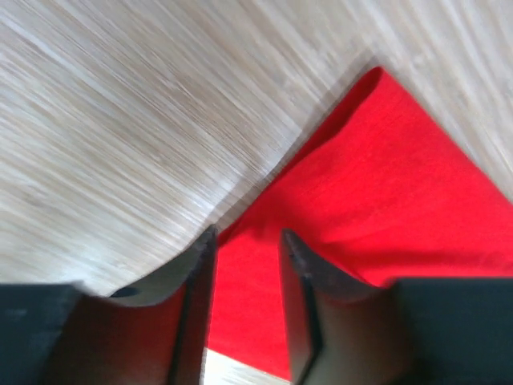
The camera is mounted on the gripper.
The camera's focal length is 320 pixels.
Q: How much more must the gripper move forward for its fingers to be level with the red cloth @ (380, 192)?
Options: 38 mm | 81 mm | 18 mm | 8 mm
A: 38 mm
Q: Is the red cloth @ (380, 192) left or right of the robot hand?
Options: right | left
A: right
